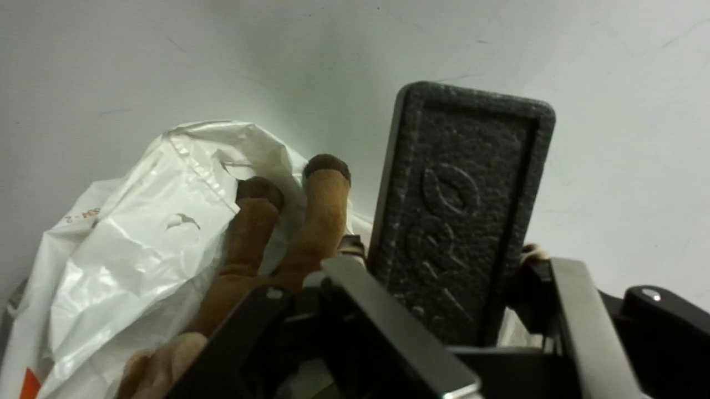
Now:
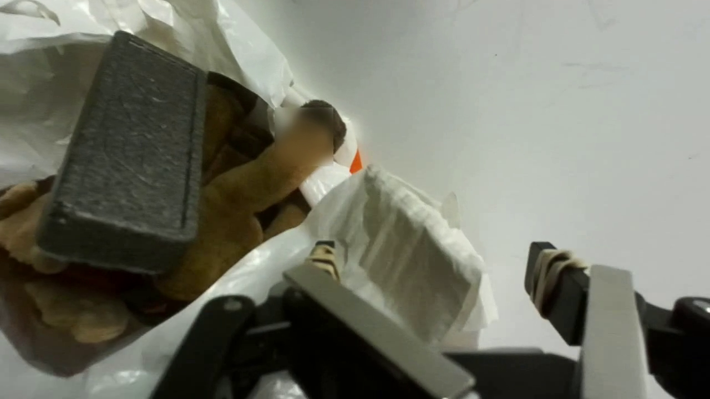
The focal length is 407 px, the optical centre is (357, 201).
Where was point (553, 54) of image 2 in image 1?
[540, 208]
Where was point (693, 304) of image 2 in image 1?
on the gripper
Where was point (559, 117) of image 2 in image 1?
[550, 248]
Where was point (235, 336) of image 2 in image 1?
on the gripper
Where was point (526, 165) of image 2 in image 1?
hidden
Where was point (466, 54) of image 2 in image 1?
hidden
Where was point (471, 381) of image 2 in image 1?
on the gripper
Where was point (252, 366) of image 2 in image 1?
on the gripper
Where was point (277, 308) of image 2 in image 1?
on the gripper
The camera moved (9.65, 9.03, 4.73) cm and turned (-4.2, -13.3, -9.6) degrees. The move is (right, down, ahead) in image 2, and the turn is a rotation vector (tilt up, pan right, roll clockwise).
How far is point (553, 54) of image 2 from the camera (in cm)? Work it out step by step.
Same point in image 1: (540, 208)
Lens distortion: small
Corrected for the turn = (540, 208) rotated by (4.2, 13.3, 9.6) degrees = (667, 221)
Disparity in y = 221 - 54 = 167 px
Pixels from centre = 221 - 201 = 20 px
Depth = (focal length * move down - pixels from centre * move ahead) / disparity = (407 * 9.03 - 20 * 4.73) / 167 = (3675.21 - 94.6) / 167 = 3580.61 / 167 = 21.4 cm
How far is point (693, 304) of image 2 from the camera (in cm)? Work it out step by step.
Same point in image 1: it moves with the camera, so can't triangulate
Depth by eye ~ 11.4 cm
